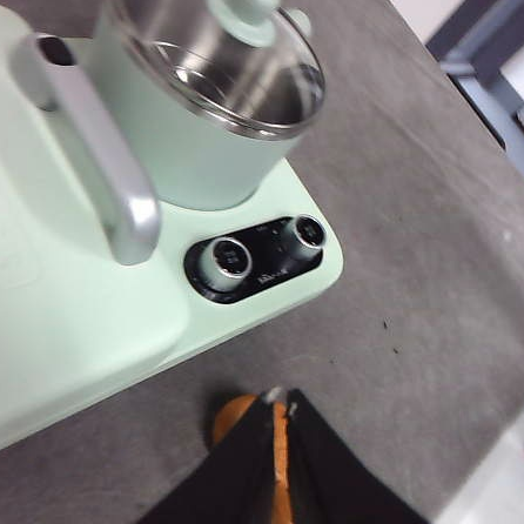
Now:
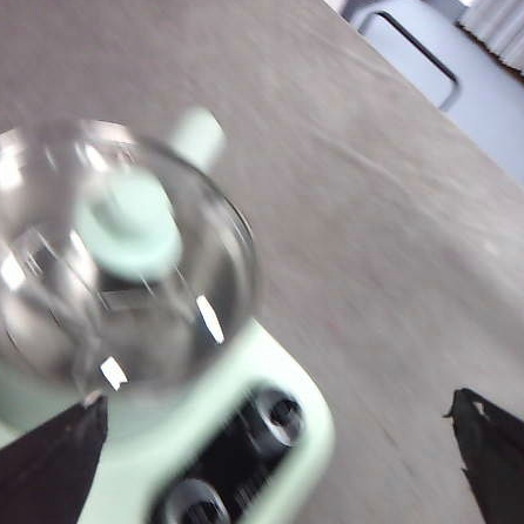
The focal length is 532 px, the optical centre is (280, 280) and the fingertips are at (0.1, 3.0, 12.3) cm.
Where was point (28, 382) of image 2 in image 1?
[153, 73]
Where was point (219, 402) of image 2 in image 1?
[257, 216]
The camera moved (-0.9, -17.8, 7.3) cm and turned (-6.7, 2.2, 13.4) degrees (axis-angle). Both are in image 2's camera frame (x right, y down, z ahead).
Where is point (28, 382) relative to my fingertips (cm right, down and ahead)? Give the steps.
In image 1: (153, 73)
Lens distortion: small
Without the rotation = (153, 73) rotated by (6.7, -2.2, -13.4) degrees = (69, 36)
Shift in y = 36 − 382 = -346 px
Pixels from centre = 36 − 280 = -244 px
Depth = (focal length × move down − pixels from centre × move ahead) / shift = (532 × (-17.8) − (-244) × 7.3) / (-346) = (-9469.6 − (-1781.2)) / (-346) = -7688.4 / (-346) = 22.2 cm
Right of the camera = (x − centre x) × depth / focal length = (28 − 280) × 22.2 / 532 = -10.5 cm
Down from the camera = (y − centre y) × depth / focal length = (382 − 280) × 22.2 / 532 = 4.3 cm
From the fingertips = (right, down, depth) − fingertips = (-10.5, 4.3, 22.2) − (0.1, 3.0, 12.3) = (-10.6, 1.3, 9.9) cm
Between the fingers? no
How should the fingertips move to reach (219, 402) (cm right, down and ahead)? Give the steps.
In image 1: (257, 216)
Lens distortion: small
Without the rotation = (257, 216) rotated by (6.7, -2.2, -13.4) degrees = (214, 162)
Shift in y = 162 − 402 = -240 px
Pixels from centre = 162 − 280 = -118 px
Depth = (focal length × move down − pixels from centre × move ahead) / shift = (532 × (-17.8) − (-118) × 7.3) / (-240) = (-9469.6 − (-861.4)) / (-240) = -8608.2 / (-240) = 35.9 cm
Right of the camera = (x − centre x) × depth / focal length = (219 − 280) × 35.9 / 532 = -4.1 cm
Down from the camera = (y − centre y) × depth / focal length = (402 − 280) × 35.9 / 532 = 8.2 cm
From the fingertips = (right, down, depth) − fingertips = (-4.1, 8.2, 35.9) − (0.1, 3.0, 12.3) = (-4.2, 5.2, 23.6) cm
Between the fingers? no
